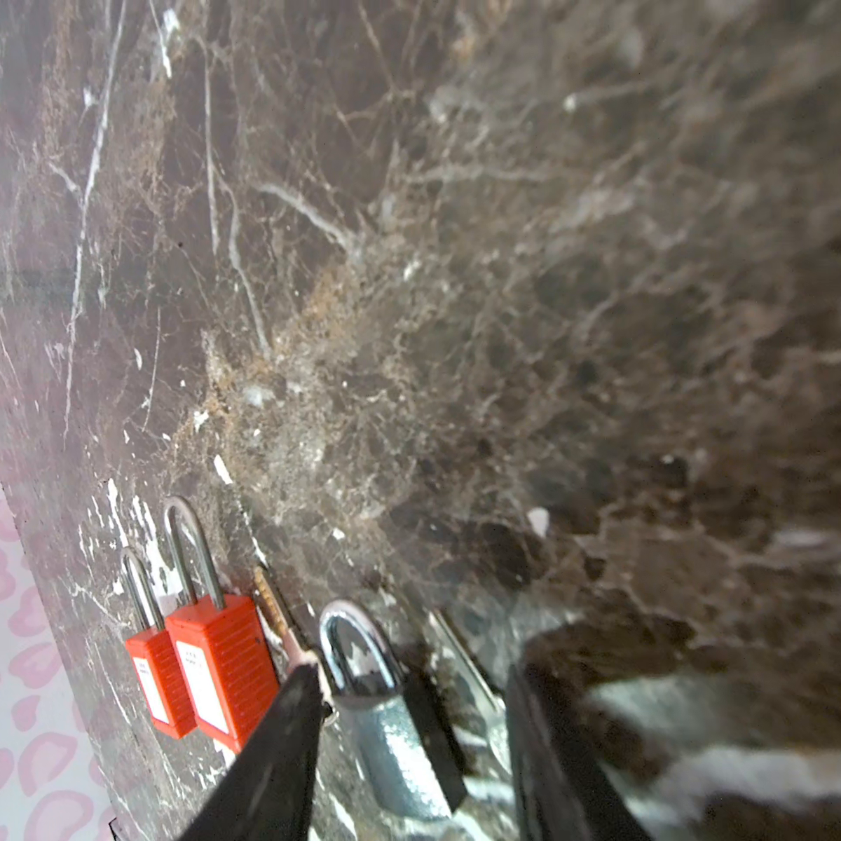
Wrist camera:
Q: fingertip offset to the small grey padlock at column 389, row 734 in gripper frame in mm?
4 millimeters left, then 26 millimeters down, then 8 millimeters forward

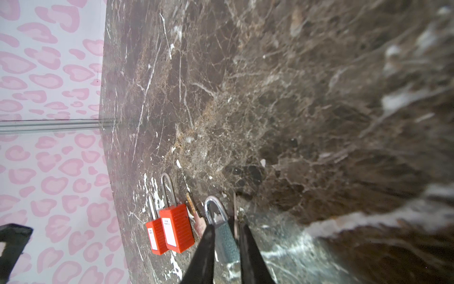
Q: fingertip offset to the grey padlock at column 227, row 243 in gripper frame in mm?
2 millimeters right, then 35 millimeters down, then 16 millimeters forward

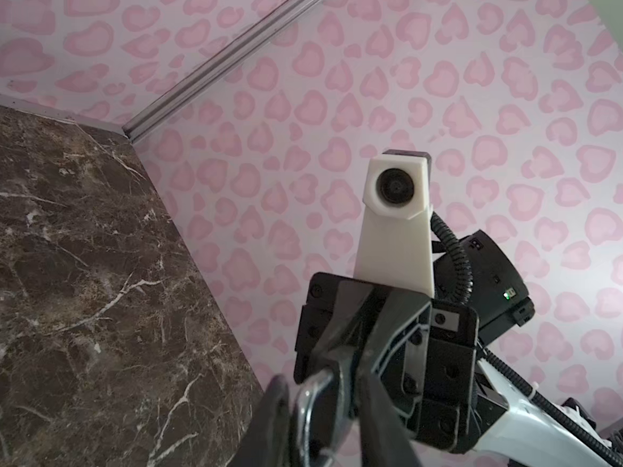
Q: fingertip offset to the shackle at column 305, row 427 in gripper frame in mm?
3 millimeters left, then 3 millimeters down, then 6 millimeters back

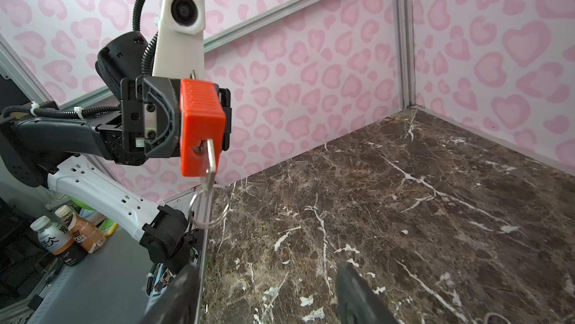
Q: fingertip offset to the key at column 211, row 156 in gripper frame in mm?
26 millimeters left, then 33 millimeters up, then 39 millimeters forward

